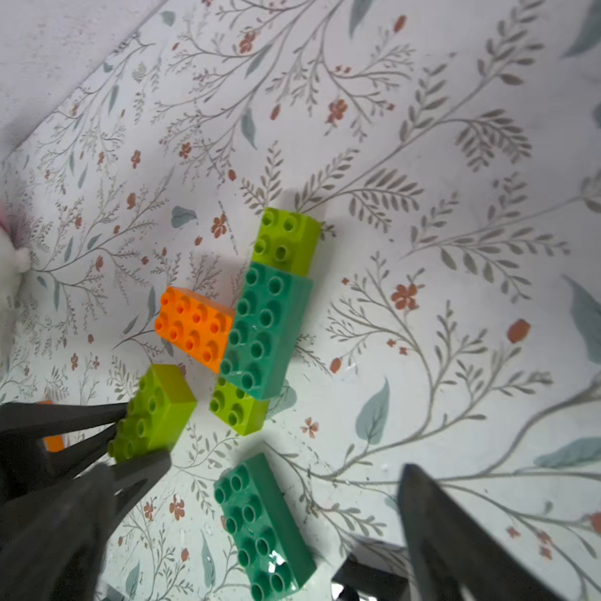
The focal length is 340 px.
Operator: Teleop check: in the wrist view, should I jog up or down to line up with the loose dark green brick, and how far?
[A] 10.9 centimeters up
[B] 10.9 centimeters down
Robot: B
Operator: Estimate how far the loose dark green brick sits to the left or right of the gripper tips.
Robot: 0.3 centimeters right
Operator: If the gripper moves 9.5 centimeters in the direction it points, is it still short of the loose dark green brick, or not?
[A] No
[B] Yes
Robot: A
